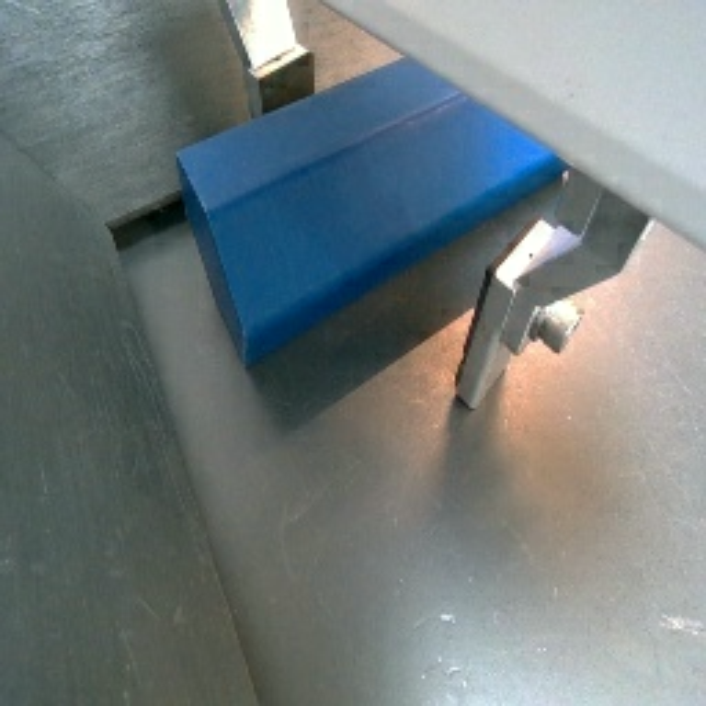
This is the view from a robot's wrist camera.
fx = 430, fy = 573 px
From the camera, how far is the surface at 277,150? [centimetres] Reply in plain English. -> Depth: 12.0 centimeters.
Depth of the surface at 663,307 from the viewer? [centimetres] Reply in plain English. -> Close to 14.7 centimeters.
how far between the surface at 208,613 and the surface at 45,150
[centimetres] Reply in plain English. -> Roughly 13.7 centimeters.
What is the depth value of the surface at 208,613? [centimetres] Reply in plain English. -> Close to 9.0 centimeters.
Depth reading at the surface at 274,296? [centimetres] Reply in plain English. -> Its depth is about 11.6 centimeters.
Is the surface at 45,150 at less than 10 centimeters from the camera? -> No.
